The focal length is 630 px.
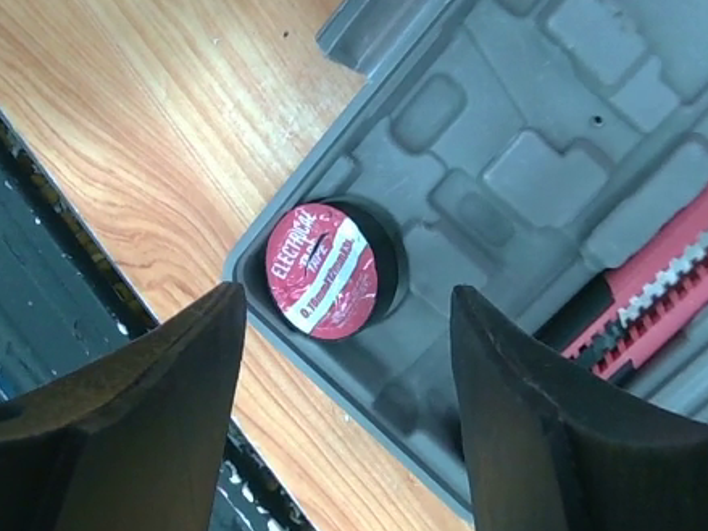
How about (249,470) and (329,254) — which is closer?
(329,254)

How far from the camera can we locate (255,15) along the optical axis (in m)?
0.199

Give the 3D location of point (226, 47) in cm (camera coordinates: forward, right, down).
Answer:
(20.4, -4.2, -7.2)

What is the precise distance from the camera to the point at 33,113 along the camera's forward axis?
0.228 metres

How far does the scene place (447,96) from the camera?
183mm

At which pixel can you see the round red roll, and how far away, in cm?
(331, 273), 19.1 cm

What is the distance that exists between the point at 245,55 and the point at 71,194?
86 mm

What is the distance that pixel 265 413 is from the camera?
0.235 metres

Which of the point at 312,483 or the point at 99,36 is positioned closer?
the point at 99,36

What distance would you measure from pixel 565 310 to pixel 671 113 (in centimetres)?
6.4

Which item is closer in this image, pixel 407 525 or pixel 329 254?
pixel 329 254

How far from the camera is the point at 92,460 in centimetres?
7.1

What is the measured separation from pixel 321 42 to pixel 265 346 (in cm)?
11.3

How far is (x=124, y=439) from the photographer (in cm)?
8.0

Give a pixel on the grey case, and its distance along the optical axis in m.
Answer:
(539, 47), 0.171 m

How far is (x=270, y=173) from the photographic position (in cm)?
21.2

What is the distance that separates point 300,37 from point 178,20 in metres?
0.044

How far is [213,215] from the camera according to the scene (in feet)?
0.723

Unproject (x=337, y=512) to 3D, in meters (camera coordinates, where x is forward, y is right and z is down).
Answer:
(0.238, -0.006, 0.090)
